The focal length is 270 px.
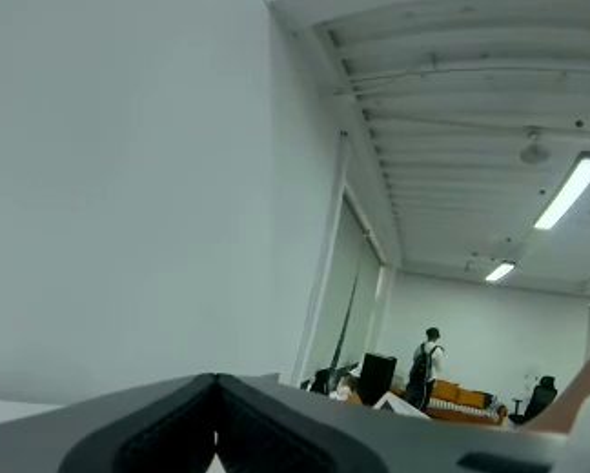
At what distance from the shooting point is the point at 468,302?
183.90 inches

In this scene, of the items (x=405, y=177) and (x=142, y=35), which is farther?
(x=405, y=177)

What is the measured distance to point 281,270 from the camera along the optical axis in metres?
1.336

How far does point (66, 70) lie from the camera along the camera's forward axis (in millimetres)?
390

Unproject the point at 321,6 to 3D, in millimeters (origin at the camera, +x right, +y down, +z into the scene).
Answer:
(180, -1047, 1085)

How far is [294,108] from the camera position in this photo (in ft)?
4.347

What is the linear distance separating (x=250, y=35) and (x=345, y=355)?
3.736 m

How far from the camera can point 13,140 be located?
32.1 centimetres

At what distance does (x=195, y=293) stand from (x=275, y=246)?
524 mm

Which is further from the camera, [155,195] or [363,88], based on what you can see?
[363,88]

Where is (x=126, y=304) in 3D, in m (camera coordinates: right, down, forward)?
(-0.406, 0.172, 0.576)

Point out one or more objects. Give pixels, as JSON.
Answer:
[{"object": "distant person", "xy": [427, 359]}]

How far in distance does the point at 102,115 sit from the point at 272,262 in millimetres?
915

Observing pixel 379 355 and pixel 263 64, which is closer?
pixel 263 64

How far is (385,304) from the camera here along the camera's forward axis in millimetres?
4928

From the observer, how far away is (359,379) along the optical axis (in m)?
3.419

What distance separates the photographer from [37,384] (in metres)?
0.364

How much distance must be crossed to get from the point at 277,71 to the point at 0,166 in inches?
45.56
